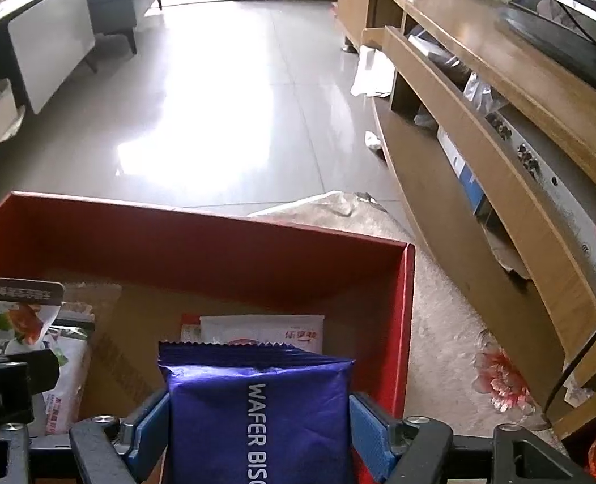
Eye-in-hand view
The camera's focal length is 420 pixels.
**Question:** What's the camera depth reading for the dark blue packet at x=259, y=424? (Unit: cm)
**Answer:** Roughly 11.5 centimetres from the viewpoint.

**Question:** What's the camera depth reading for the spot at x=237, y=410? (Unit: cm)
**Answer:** Roughly 11.6 centimetres from the viewpoint.

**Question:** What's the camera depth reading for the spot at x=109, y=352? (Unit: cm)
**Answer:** Roughly 23.6 centimetres from the viewpoint.

